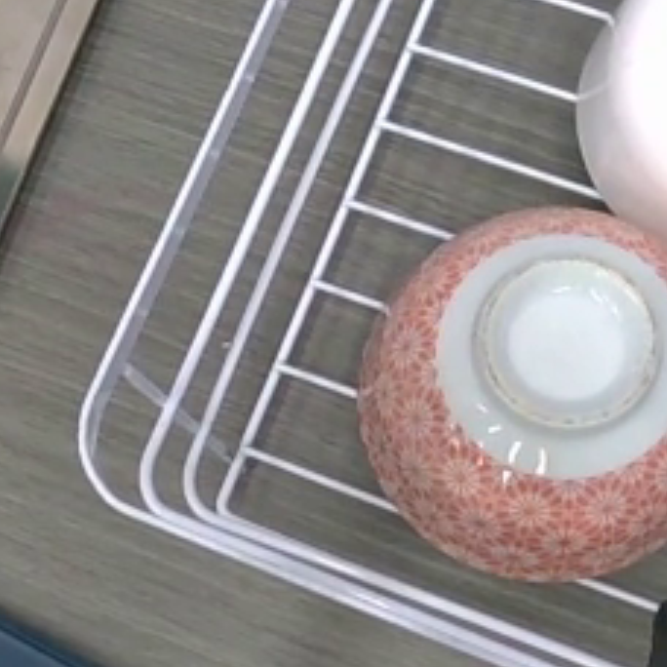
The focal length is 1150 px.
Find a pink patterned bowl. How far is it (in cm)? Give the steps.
Location: (545, 372)
Edge pixels: (547, 209), (547, 580)
Size in pixels = 580 - 209 = 371 px
Physical size ≈ 10.7 cm
Depth = focal length · physical size / size in pixels = 1150 · 10.7 / 371 = 33.2 cm
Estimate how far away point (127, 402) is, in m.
0.385
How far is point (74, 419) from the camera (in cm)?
38.5
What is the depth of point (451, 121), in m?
0.390
